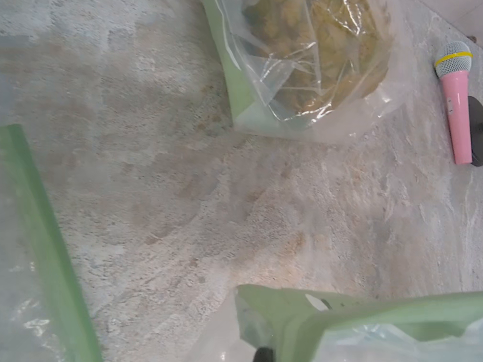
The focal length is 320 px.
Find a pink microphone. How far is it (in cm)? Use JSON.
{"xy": [454, 64], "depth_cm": 48.7}
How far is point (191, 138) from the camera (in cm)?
25.1
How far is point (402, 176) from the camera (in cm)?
40.8
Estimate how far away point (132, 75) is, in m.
0.233
